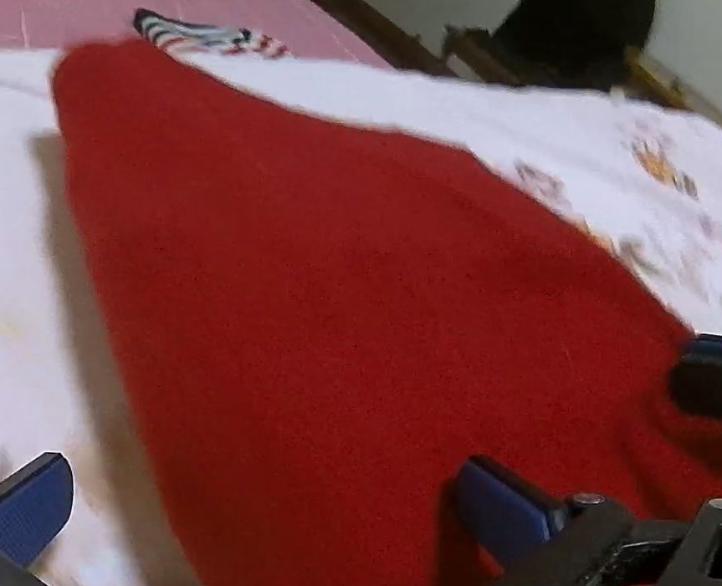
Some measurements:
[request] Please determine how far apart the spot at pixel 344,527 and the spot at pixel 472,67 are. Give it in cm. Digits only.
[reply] 221.4
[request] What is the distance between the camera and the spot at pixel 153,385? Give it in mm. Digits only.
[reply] 155
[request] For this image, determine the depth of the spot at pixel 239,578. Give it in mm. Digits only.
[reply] 130
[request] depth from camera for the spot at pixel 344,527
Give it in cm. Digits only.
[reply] 13.9
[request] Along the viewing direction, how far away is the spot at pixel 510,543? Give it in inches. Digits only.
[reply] 4.7
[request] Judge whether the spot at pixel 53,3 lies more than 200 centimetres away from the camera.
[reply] no
